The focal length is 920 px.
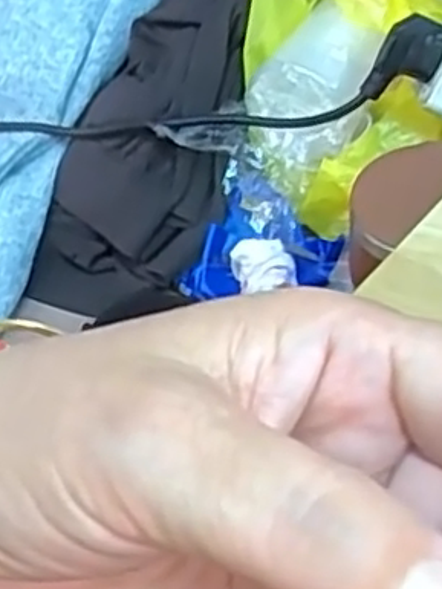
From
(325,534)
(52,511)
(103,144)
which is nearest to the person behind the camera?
(325,534)

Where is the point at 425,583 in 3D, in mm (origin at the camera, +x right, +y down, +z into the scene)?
(27, 38, 120)

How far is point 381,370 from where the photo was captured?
153 mm

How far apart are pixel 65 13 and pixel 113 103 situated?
73mm

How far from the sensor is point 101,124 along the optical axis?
0.641 meters

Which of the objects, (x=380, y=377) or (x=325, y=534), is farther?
(x=380, y=377)

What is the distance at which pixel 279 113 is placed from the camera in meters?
0.589

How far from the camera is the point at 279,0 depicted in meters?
0.610

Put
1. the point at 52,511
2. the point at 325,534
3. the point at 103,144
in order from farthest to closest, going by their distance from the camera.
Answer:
the point at 103,144, the point at 52,511, the point at 325,534

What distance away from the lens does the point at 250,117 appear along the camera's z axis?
58.5cm

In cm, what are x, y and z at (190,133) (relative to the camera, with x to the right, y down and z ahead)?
(-1.9, -10.5, 60.6)

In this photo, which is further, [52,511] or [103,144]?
[103,144]

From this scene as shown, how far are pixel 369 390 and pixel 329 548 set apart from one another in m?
0.038

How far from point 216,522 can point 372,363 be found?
42 millimetres

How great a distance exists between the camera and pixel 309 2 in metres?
0.621

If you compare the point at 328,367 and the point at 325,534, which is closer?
the point at 325,534

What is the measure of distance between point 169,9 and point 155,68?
43 millimetres

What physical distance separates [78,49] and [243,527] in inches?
22.57

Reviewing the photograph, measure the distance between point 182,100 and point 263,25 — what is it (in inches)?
2.95

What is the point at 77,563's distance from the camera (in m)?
0.148

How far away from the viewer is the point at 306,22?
0.615 metres

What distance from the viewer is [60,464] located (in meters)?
0.139

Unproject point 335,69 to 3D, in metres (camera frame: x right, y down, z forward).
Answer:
(0.071, -0.139, 0.565)
